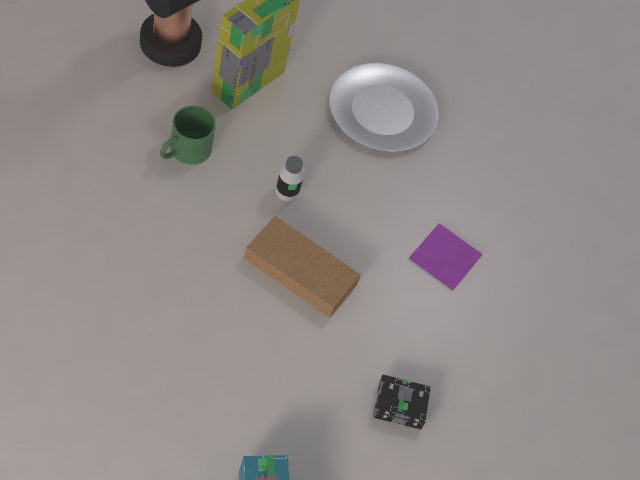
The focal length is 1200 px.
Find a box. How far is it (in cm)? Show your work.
Location: (302, 266)
Edges: (257, 235), (346, 297)
Size in the image = √((346 − 257)² + (297 − 235)²) = 108 px
Real size ≈ 19.1 cm
Distance = focal length × real size / size in the image = 1200 × 19.1 / 108 = 212.2 cm
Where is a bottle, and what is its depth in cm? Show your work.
Location: (290, 179)
Edges: (279, 175), (302, 181)
Size in the image = √((302 − 279)² + (181 − 175)²) = 24 px
Real size ≈ 4.3 cm
Distance = focal length × real size / size in the image = 1200 × 4.3 / 24 = 215.0 cm
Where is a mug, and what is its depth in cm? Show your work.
Location: (190, 136)
Edges: (183, 162), (196, 106)
Size in the image = √((196 − 183)² + (162 − 106)²) = 57 px
Real size ≈ 10.5 cm
Distance = focal length × real size / size in the image = 1200 × 10.5 / 57 = 221.1 cm
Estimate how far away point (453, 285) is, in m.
2.15
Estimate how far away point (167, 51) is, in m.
2.28
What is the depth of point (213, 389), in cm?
197.3
